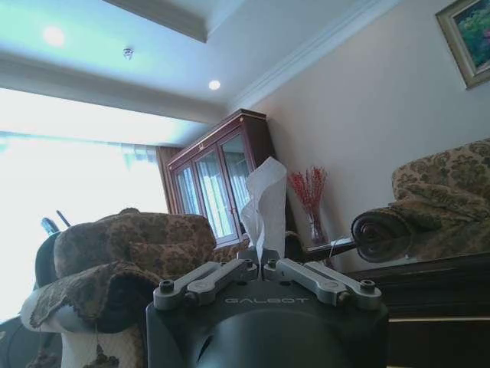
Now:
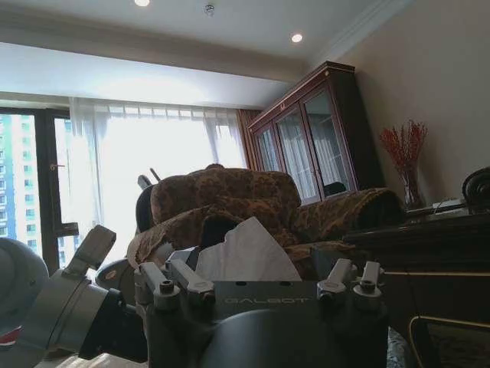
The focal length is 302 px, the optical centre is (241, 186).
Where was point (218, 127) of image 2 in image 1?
[136, 163]
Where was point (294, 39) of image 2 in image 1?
[212, 86]
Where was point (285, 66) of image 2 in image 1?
[204, 108]
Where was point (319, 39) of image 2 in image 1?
[235, 87]
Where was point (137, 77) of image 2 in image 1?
[45, 111]
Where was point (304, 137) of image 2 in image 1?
[222, 177]
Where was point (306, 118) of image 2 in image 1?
[223, 160]
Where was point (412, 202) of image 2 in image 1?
[316, 238]
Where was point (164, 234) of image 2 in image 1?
[65, 296]
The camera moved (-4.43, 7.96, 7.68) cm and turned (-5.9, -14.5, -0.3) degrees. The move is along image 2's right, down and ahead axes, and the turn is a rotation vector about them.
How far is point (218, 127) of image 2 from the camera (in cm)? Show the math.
Same point in image 1: (136, 163)
Lens distortion: small
Without the rotation = (136, 163) rotated by (5.9, 14.5, 0.3) degrees = (216, 133)
Parallax in y = 133 − 127 = 6 px, too small to triangulate
Depth by eye ≈ 416.0 cm
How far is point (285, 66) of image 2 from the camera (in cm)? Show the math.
Same point in image 1: (204, 108)
Lens distortion: small
Without the rotation = (204, 108) rotated by (5.9, 14.5, 0.3) degrees = (281, 74)
Parallax in y = 74 − 66 = 8 px, too small to triangulate
Depth by eye ≈ 372.5 cm
